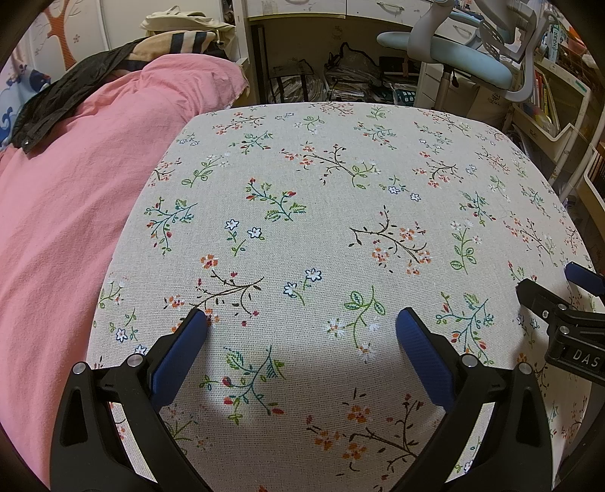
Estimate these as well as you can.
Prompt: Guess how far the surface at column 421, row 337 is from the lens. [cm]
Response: 8.1 centimetres

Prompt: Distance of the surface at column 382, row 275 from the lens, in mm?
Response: 128 millimetres

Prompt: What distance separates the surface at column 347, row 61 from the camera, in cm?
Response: 107.9 centimetres

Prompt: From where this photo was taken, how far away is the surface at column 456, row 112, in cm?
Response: 70.4 centimetres

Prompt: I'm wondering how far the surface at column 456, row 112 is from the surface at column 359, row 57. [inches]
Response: 31.0 inches

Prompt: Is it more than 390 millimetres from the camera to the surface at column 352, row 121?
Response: no

